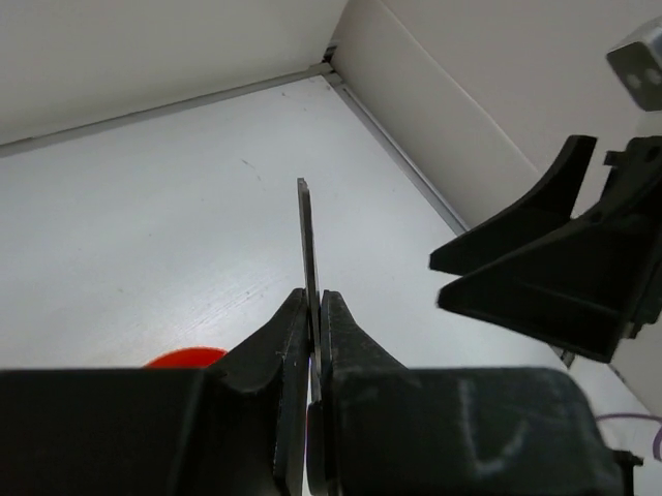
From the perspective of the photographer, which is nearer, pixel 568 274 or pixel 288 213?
pixel 568 274

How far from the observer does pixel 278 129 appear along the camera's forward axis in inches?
26.29

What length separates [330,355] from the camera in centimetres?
8.5

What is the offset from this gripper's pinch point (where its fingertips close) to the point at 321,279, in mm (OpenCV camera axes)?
(-12, 19, 417)

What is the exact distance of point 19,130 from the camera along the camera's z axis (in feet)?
1.570

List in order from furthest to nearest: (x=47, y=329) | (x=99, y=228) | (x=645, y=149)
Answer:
(x=99, y=228), (x=47, y=329), (x=645, y=149)

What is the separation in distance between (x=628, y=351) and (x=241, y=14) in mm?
825

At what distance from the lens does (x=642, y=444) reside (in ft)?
2.188

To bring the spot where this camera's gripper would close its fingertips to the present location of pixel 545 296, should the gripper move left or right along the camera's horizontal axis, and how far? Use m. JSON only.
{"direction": "right", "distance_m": 0.106}

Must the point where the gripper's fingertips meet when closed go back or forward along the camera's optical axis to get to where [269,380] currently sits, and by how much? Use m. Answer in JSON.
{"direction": "back", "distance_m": 0.084}

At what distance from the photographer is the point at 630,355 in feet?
2.275

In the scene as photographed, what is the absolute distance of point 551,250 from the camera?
0.186 metres

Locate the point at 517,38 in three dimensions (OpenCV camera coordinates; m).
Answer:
(0.274, -0.322, 0.598)

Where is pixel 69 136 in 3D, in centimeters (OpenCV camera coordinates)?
(-33.9, -15.0, 51.4)

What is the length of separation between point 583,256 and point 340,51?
77.7cm

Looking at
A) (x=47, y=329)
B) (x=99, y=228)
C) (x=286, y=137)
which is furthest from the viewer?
(x=286, y=137)

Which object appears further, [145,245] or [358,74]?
[358,74]

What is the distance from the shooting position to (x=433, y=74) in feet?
2.339

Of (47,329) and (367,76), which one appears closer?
(47,329)

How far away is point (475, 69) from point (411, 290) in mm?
379

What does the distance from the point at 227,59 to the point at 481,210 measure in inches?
20.29

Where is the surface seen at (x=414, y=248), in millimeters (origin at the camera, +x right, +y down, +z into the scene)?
(132, -9, 668)

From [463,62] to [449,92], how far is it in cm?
5.4

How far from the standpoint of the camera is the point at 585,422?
3.1 centimetres

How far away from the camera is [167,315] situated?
1.509ft

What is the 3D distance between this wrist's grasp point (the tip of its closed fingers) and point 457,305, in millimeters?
87

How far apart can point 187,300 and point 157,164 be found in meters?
0.199
